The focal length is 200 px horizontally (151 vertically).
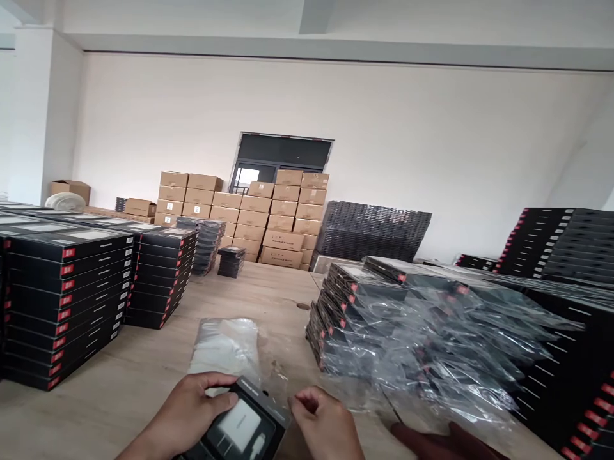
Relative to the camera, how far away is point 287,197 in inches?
90.09

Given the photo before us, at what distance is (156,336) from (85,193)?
11.887 feet

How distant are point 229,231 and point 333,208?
1.304 m

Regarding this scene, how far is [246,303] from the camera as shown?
73.8 cm

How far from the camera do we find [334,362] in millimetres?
490

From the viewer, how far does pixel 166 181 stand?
2.216m

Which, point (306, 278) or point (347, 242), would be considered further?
point (347, 242)

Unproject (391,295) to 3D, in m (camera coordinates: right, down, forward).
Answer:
(0.153, 0.169, 0.472)

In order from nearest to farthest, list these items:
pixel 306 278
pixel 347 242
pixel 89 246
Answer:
pixel 89 246 → pixel 306 278 → pixel 347 242

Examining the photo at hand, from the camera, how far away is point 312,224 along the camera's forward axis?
2461 millimetres

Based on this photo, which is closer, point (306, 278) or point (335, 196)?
point (306, 278)

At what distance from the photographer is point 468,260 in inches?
53.55

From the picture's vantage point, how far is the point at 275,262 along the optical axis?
7.079 ft

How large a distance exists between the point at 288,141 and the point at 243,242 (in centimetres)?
175.0

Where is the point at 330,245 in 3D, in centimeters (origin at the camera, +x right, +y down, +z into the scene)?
(24.3, 24.0, 259.3)

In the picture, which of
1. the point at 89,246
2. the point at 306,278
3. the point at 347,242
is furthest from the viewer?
the point at 347,242

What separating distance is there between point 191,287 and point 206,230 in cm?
31.9

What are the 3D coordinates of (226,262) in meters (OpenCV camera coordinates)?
(-0.369, 0.209, 0.907)

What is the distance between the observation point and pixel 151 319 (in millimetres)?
445

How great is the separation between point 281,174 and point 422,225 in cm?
183.0

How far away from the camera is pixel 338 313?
0.487 metres

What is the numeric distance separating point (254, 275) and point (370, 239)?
192.2 centimetres
